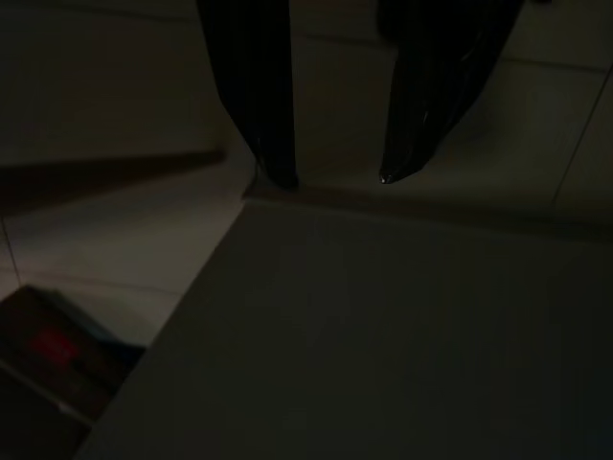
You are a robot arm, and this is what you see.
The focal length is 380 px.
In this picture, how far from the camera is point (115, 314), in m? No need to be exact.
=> The distance between the lens and point (115, 314) is 0.96 m.
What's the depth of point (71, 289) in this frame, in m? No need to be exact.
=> In camera coordinates, point (71, 289) has a depth of 0.95 m.
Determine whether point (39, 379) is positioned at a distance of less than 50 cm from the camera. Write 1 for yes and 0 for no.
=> 0
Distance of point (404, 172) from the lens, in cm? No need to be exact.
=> The camera sees point (404, 172) at a depth of 10 cm.
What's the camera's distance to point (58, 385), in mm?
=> Along the camera's viewing axis, point (58, 385) is 895 mm out.
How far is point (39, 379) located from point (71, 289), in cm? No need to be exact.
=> distance from point (39, 379) to point (71, 289) is roughly 21 cm
